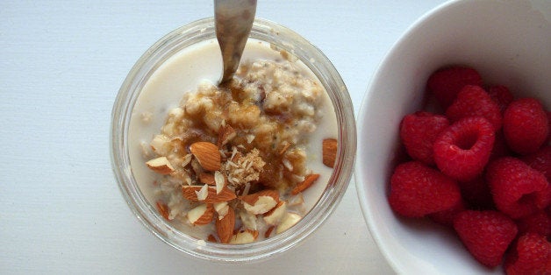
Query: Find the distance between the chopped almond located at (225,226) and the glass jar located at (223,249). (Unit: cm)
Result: The distance is about 0.8 centimeters.
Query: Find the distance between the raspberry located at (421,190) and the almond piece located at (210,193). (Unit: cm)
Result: The distance is about 7.4 centimeters.
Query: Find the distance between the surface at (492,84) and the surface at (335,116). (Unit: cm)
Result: The distance is about 6.5 centimeters.
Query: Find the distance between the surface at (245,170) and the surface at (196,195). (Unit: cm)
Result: The distance is about 2.0 centimeters.
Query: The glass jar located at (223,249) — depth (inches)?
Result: Maybe 12.7 inches.
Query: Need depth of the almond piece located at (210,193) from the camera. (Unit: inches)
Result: About 12.4 inches.
